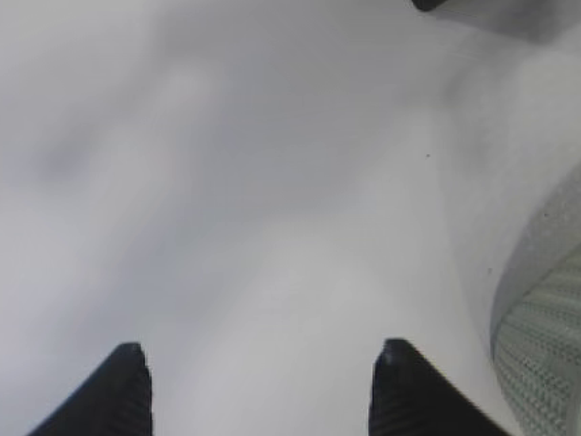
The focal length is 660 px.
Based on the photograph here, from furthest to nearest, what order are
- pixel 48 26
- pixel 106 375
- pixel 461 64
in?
pixel 461 64 → pixel 48 26 → pixel 106 375

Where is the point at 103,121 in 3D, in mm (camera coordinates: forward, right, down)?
(277, -78, -41)

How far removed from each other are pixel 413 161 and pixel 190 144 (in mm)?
99

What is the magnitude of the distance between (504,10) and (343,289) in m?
0.143

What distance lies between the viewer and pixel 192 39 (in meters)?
0.280

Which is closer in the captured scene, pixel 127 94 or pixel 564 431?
pixel 564 431

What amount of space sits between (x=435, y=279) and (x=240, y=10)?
146mm

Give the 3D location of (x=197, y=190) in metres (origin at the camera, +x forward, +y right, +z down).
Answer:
(0.284, -0.040, -0.012)

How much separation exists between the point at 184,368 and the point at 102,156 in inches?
3.87

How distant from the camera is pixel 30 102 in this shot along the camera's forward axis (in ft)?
0.892

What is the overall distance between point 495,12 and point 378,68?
0.058m

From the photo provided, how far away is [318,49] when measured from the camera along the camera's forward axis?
289 mm

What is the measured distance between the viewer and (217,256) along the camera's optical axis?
0.287 metres

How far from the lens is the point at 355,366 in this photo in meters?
0.300

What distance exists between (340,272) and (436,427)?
20.9 cm

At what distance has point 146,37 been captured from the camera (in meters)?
0.277

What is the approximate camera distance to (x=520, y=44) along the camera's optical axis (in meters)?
0.302

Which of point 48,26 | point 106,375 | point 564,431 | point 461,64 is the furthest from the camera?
point 461,64

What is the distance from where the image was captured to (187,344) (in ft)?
0.944

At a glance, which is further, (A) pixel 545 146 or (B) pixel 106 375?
(A) pixel 545 146

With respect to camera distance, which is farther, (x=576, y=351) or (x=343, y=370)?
(x=343, y=370)

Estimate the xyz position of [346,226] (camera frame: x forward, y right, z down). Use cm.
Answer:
(29.5, 2.5, 0.4)

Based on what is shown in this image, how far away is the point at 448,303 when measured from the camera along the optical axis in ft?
0.999
